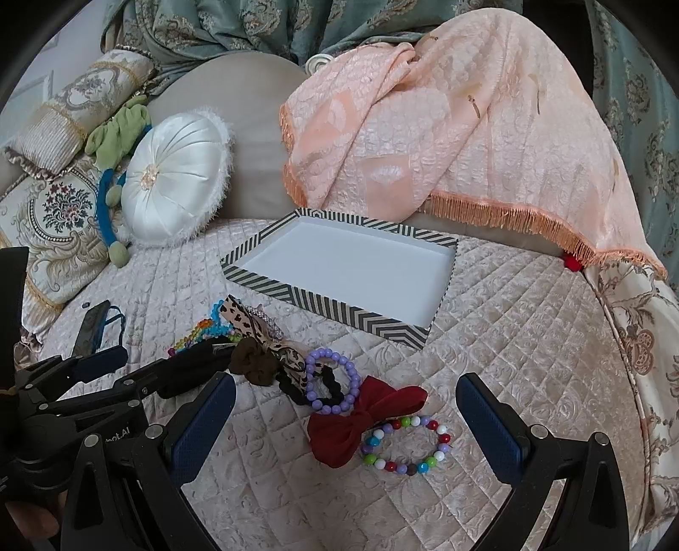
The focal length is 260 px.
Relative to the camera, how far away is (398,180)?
0.453 m

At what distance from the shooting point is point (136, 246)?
1.849ft

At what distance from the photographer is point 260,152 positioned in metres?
0.543

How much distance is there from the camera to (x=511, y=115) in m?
0.330

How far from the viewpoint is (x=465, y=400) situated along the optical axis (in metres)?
0.096

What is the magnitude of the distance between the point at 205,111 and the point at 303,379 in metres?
0.715

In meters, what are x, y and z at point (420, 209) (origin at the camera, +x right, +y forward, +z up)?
(0.156, 0.482, 0.183)

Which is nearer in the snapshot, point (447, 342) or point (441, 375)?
point (441, 375)

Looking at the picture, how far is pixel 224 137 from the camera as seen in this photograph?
49.4cm

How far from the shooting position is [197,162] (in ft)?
1.526

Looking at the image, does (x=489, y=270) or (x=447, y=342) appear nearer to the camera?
(x=447, y=342)

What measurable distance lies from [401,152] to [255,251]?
33.2cm

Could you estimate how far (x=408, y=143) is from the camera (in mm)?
423

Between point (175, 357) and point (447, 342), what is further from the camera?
point (447, 342)

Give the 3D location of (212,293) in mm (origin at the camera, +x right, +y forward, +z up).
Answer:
(-210, 388, 12)

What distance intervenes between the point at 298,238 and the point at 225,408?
42.9 centimetres

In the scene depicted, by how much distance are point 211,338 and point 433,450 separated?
0.263 m
